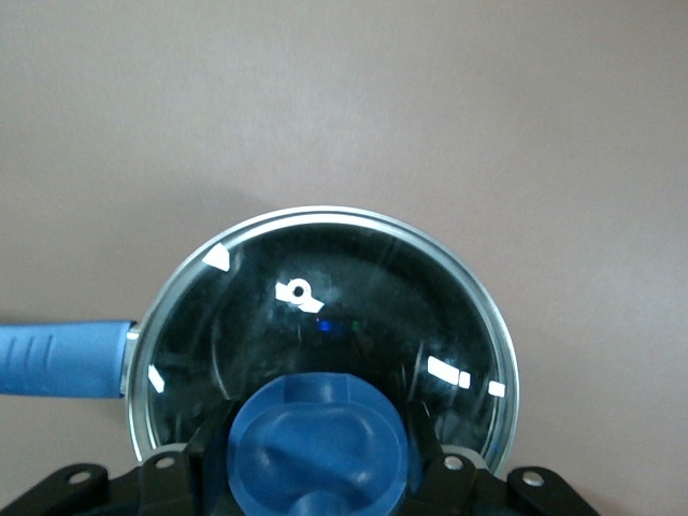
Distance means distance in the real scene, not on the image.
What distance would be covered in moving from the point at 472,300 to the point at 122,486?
132 millimetres

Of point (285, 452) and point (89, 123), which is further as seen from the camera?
point (89, 123)

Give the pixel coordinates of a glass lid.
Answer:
[321, 289]

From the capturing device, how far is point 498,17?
0.819 feet

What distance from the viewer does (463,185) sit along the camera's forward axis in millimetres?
260

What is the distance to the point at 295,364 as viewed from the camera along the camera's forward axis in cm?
16.4

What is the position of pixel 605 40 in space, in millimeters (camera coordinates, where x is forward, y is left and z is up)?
(253, -158, 136)

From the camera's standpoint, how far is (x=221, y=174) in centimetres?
25.4

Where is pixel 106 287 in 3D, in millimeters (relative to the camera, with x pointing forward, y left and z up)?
(258, 150, -16)

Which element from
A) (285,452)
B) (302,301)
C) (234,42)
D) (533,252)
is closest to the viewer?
(285,452)

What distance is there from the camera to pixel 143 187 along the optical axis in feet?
0.831

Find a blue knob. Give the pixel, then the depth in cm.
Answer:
(319, 429), 12.9 cm

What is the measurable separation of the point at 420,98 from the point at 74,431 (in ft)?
0.992

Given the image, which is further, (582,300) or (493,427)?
(582,300)

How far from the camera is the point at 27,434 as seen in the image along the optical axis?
263 millimetres

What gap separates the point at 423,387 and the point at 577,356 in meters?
0.162

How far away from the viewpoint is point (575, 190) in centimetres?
26.3

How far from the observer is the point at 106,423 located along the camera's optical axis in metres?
0.264

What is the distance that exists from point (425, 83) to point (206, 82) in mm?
131
